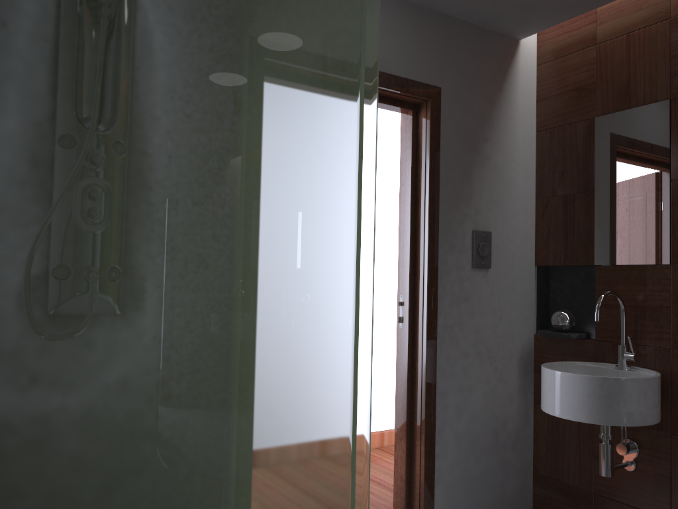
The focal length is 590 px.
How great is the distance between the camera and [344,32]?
130 cm

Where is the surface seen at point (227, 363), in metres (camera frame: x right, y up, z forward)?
(-0.22, -0.21, 1.14)

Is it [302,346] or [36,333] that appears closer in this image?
[36,333]

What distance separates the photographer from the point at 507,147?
2.68 m

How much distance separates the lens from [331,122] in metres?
1.28

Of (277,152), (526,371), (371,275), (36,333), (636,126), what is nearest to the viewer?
(36,333)

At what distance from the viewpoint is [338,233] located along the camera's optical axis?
1281mm

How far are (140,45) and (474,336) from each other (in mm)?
1898

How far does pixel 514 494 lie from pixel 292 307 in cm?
195

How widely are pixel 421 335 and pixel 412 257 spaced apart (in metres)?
0.33

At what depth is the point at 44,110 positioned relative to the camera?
97cm

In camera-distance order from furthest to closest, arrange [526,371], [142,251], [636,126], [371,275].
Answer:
[526,371], [636,126], [371,275], [142,251]

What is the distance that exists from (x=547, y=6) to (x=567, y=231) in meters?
0.95

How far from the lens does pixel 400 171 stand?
2.54 metres

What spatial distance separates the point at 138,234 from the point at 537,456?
7.53ft

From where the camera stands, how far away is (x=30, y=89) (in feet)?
3.16

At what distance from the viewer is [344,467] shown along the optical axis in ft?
4.18

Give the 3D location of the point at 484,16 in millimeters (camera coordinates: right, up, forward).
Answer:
(624, 1017, 2510)

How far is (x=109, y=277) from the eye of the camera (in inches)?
40.2

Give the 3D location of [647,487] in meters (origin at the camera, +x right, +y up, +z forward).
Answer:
(1.19, -0.90, 2.27)

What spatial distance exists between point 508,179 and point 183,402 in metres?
2.01

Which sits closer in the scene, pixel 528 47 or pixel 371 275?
pixel 371 275

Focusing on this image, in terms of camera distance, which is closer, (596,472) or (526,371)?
(596,472)
